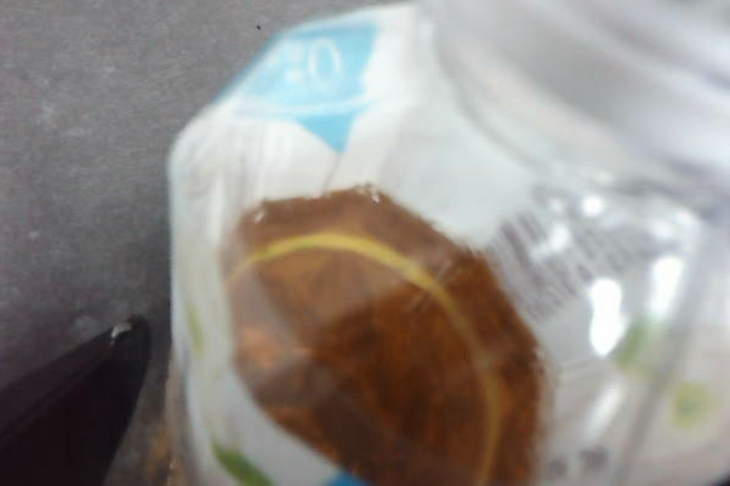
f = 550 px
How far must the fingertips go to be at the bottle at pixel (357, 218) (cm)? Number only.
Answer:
12.7
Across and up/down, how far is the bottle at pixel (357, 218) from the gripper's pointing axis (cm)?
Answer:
0.2 right; 2.6 down
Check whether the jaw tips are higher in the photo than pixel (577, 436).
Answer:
yes
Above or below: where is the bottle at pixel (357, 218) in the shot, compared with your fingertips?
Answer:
above
